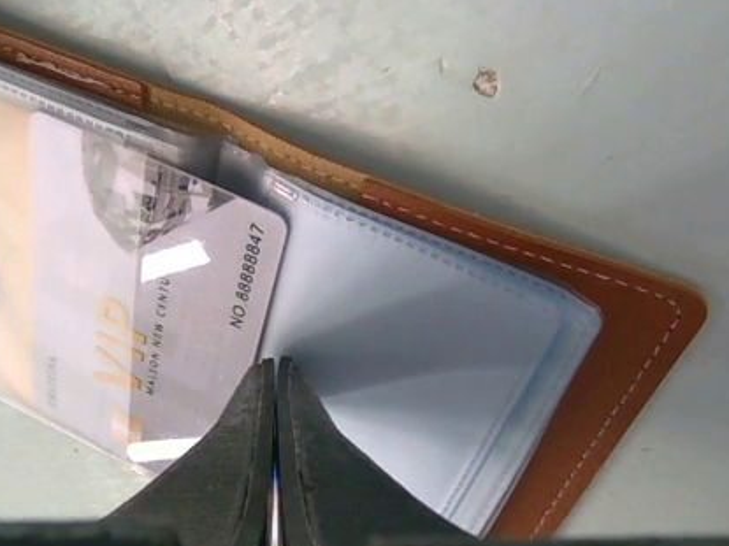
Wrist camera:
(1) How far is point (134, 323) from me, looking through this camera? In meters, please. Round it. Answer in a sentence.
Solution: Relative to the camera, point (134, 323) sits at a depth of 0.15 meters.
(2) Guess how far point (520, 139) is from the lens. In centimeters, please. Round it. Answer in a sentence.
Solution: In this image, the depth of point (520, 139) is roughly 12 centimeters.
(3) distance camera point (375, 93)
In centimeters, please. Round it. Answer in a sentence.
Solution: Point (375, 93) sits 12 centimeters from the camera.
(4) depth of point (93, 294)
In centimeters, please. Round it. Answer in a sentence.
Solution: In this image, the depth of point (93, 294) is roughly 15 centimeters.
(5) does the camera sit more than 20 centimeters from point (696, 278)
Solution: no
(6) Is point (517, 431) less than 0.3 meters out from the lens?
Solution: yes
